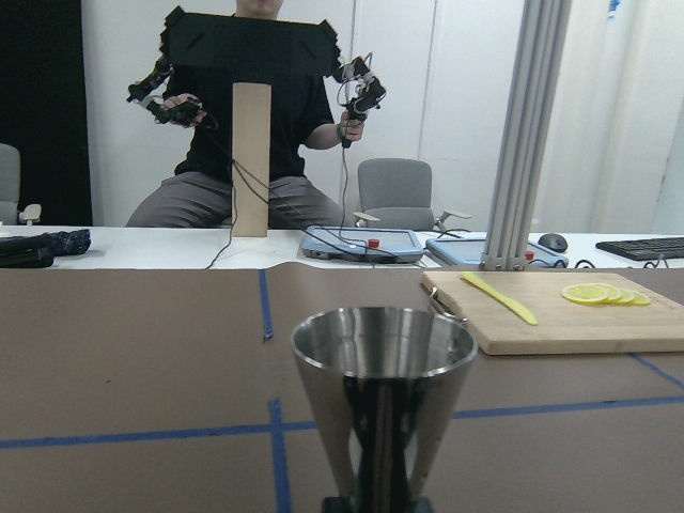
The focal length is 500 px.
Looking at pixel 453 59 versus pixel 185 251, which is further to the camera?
pixel 453 59

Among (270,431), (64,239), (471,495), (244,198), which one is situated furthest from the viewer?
(244,198)

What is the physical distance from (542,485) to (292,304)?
1.219ft

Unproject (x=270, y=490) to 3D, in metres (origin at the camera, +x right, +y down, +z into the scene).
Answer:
(-0.047, 0.152, 0.327)

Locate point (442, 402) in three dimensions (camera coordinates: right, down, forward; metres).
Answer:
(0.035, 0.051, 0.175)

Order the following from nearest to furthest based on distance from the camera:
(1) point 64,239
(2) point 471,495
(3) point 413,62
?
(2) point 471,495 < (1) point 64,239 < (3) point 413,62

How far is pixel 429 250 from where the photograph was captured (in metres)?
1.29

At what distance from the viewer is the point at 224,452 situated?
36.0 cm

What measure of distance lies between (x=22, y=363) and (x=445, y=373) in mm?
444

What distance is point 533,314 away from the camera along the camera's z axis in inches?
23.73

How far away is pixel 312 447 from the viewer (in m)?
0.37

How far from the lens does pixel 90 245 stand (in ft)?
3.90

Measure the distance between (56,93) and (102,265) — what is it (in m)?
1.53

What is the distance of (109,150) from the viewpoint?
7.746ft

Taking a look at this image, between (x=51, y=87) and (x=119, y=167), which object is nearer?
(x=51, y=87)

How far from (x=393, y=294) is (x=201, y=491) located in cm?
42.0

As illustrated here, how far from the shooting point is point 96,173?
7.798ft

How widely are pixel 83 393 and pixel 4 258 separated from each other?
2.266 ft

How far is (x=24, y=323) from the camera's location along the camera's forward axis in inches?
21.23

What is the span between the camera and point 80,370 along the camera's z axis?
455 millimetres

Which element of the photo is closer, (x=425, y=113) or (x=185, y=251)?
(x=185, y=251)

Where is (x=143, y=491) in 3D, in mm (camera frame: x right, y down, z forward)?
(-128, 149, 319)

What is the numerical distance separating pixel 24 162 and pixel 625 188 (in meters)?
2.84
